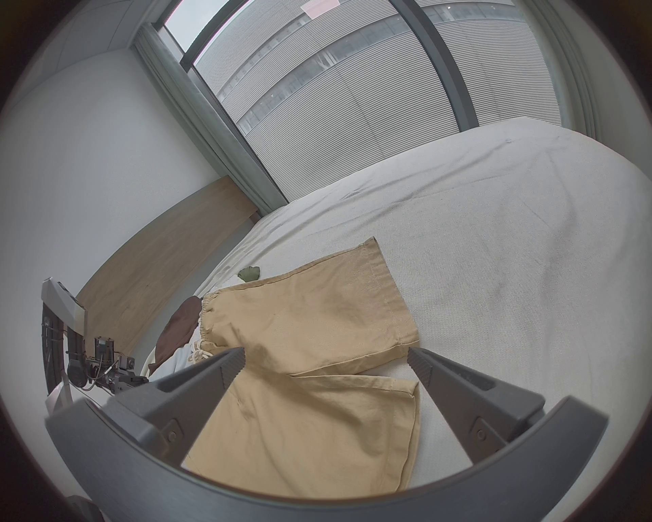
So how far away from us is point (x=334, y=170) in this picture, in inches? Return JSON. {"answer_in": 44.1}
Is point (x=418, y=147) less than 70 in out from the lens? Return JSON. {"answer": true}
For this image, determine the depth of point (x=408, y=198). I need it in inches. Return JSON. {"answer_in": 15.5}
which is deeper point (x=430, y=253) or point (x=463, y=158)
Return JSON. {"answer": "point (x=463, y=158)"}
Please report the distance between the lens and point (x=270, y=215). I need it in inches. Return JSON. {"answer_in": 49.1}
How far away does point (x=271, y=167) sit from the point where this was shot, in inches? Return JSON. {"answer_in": 48.4}
